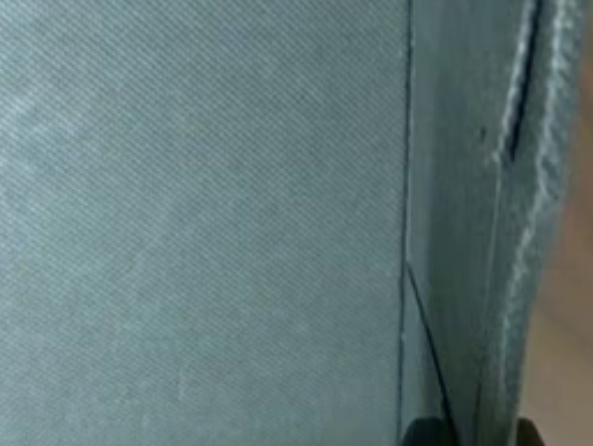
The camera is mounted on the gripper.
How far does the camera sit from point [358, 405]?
It's roughly 14.9 cm from the lens.

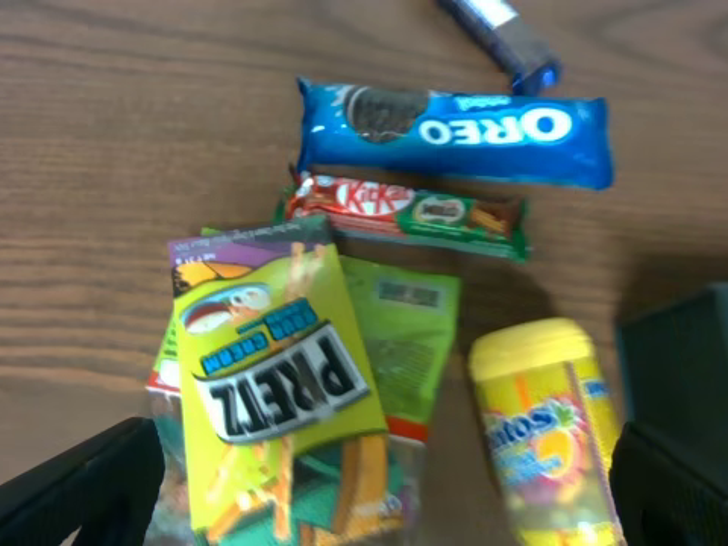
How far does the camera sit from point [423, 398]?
It's roughly 24.6 cm from the lens.

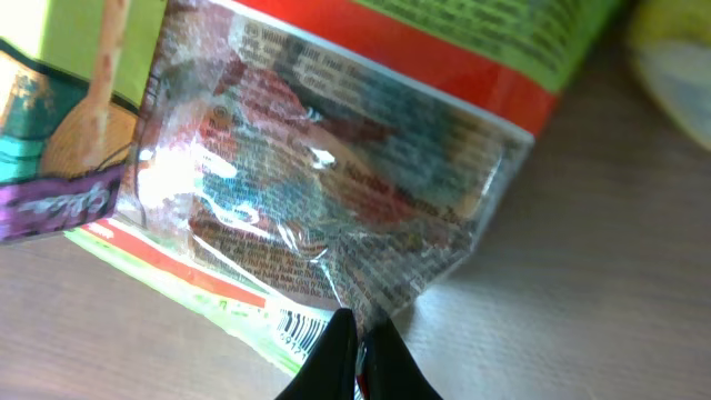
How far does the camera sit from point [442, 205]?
It's roughly 10.0 cm from the lens.

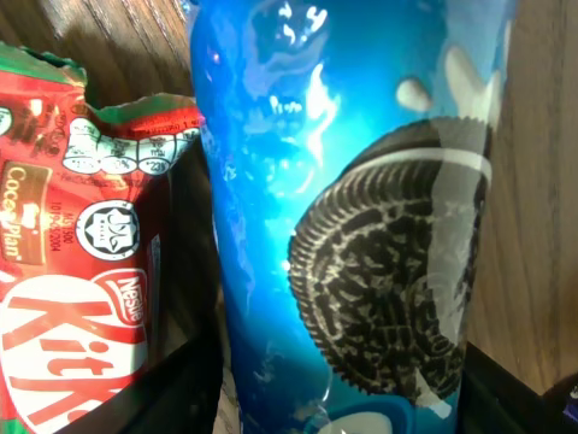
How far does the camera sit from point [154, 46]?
It's roughly 7.5 cm from the lens.

